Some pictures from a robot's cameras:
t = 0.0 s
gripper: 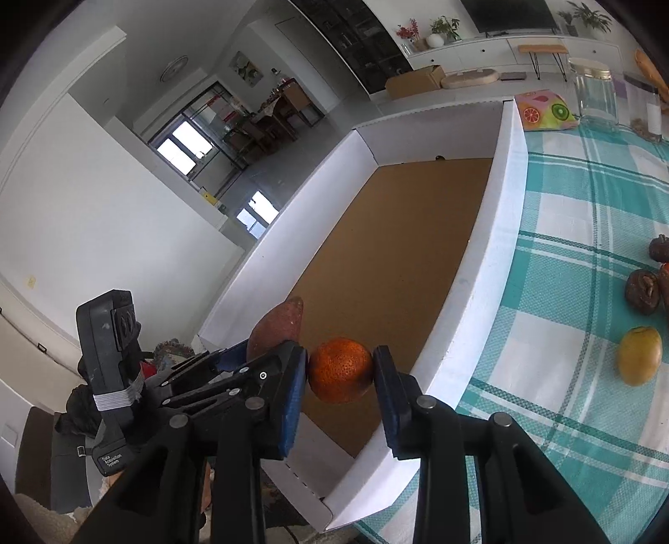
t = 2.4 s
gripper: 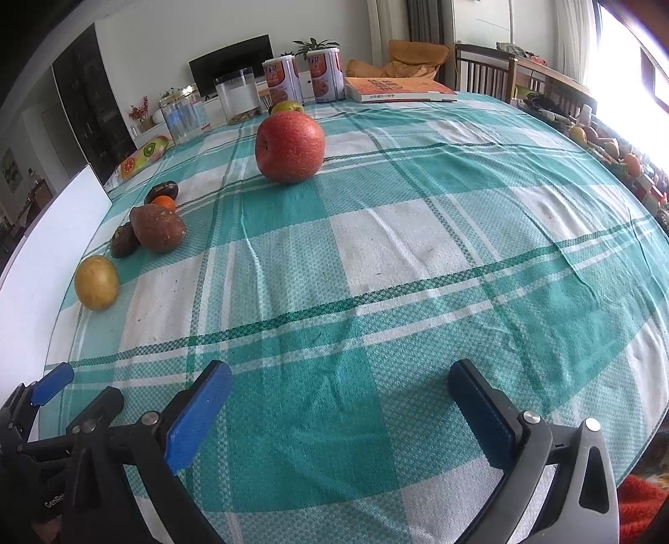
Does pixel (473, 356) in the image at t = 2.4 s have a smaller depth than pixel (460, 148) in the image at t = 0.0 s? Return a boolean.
True
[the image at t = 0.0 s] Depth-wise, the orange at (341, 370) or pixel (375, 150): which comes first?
orange at (341, 370)
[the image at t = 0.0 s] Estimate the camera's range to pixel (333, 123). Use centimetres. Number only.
294.5
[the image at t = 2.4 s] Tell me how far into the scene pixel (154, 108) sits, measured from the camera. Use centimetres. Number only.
175.6
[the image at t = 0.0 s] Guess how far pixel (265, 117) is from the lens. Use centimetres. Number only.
339.0
